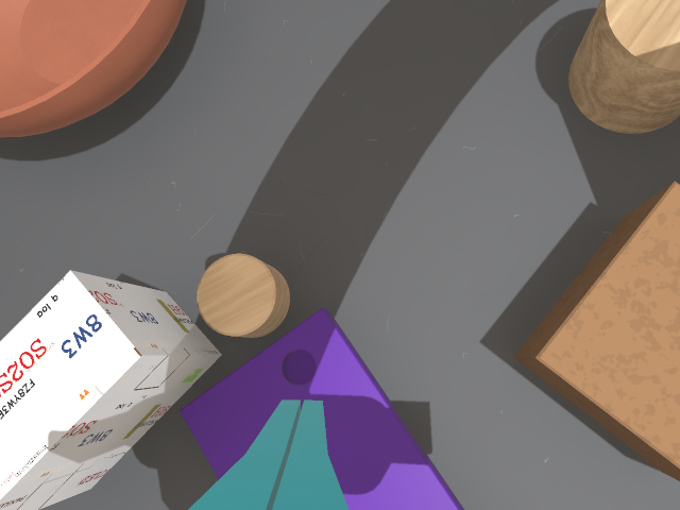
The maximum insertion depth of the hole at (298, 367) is 0.6 centimetres.
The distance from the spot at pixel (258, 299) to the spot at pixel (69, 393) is 7.3 centimetres.
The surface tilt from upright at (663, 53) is 90°.
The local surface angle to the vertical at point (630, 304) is 90°.
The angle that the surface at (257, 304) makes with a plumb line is 90°.
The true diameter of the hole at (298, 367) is 1.4 centimetres.
